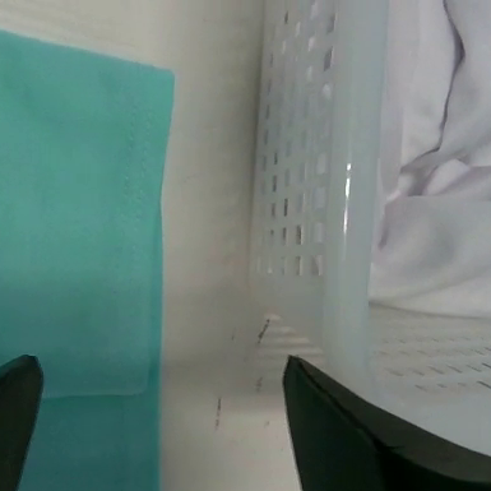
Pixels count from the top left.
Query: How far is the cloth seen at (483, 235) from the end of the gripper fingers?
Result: Approximately 13.8 cm.
